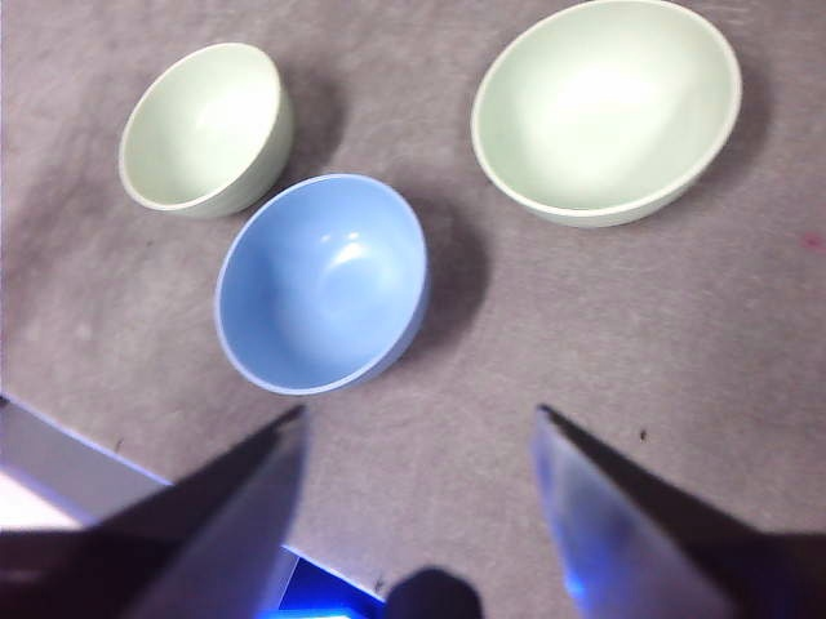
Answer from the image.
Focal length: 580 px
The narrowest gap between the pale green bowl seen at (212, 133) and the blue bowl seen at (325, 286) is 1.3 inches.
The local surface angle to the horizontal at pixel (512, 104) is 62 degrees.
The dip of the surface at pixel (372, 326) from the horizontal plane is 9 degrees.
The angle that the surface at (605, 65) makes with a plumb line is 30 degrees.
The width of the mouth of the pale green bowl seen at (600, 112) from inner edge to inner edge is 5.2 inches.
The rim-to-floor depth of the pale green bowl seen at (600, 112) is 2.1 inches.
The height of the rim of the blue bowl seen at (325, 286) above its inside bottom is 2.0 inches.
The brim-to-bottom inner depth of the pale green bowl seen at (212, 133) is 1.9 inches.
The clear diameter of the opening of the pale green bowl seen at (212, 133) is 5.0 inches.
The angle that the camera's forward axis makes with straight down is 28 degrees.
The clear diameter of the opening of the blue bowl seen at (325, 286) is 5.2 inches.
